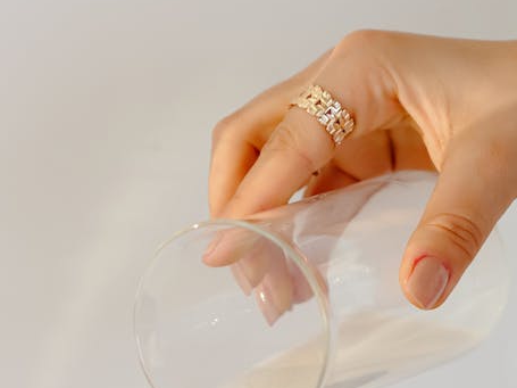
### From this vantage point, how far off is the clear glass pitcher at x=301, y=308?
33.2 inches.

